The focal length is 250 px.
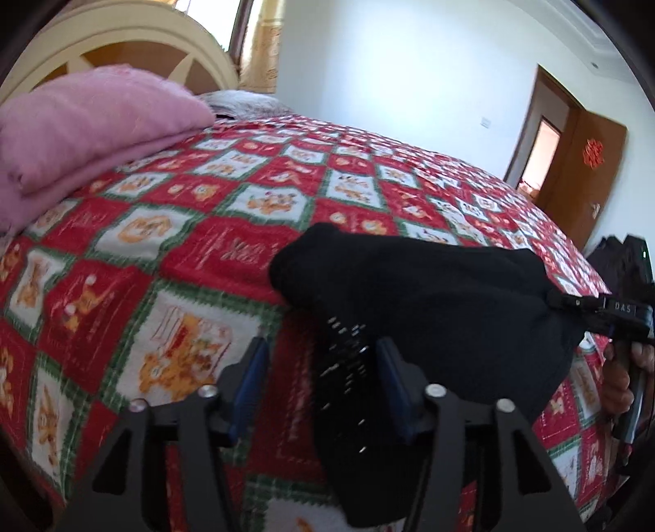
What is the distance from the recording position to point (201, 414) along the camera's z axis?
6.0 cm

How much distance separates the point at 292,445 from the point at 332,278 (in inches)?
3.43

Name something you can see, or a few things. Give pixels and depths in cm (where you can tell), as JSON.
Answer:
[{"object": "pink folded blanket", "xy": [82, 135]}, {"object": "folded black pants", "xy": [430, 294], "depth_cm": 13.1}, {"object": "red patchwork bedspread", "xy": [197, 262], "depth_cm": 16.6}]

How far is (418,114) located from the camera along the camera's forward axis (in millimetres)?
1767

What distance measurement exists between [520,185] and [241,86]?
466.2cm

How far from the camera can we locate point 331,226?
161mm

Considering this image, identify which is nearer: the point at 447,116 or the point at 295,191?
the point at 295,191

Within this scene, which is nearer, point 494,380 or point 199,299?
point 494,380

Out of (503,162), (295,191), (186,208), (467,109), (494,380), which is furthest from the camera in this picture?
(503,162)

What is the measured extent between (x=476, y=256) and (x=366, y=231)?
0.369 feet

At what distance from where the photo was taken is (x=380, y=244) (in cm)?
15.3

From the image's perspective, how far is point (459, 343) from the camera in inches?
4.35

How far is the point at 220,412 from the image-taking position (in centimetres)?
6.6

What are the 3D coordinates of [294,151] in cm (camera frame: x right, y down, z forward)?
(-5.3, -26.0, 46.1)

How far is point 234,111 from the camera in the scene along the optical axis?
2.493 ft

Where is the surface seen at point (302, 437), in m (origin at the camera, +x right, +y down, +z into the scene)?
(-0.008, 0.076, 0.103)

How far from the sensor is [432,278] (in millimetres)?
143

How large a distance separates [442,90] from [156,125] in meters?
2.338
